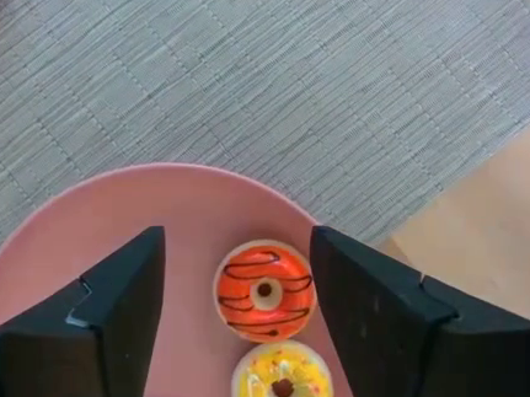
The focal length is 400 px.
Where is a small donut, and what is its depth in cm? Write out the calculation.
Position in the image: (263, 284)
Opposite edges: (265, 240), (265, 342)
Span in the image = 342 - 240 = 102 px
Physical span ≈ 4.8 cm
Distance from the camera = focal length × physical span / span in the image = 400 × 4.8 / 102 = 18.8 cm
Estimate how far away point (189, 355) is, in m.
0.207
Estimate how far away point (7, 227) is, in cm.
21.4
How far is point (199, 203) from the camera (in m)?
0.197
